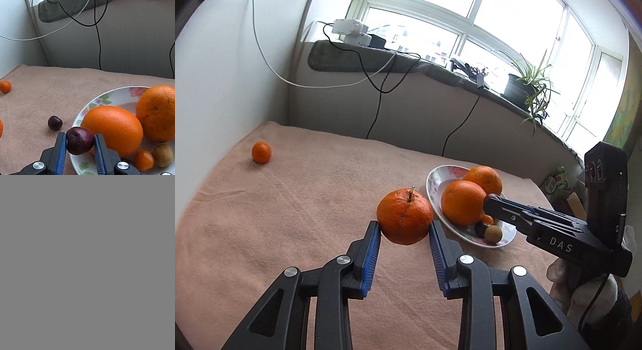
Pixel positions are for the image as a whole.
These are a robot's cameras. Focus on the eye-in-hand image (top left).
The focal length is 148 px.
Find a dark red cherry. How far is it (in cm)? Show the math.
Position in the image: (79, 140)
Endpoints: (80, 126), (80, 154)
Apparent size = 154 - 126 = 28 px
True size ≈ 2.3 cm
Distance = focal length * true size / apparent size = 148 * 2.3 / 28 = 12.2 cm
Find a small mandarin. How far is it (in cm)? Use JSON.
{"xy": [5, 87], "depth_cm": 37.5}
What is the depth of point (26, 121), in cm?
28.0
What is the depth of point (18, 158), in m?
0.22
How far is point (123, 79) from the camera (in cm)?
30.6
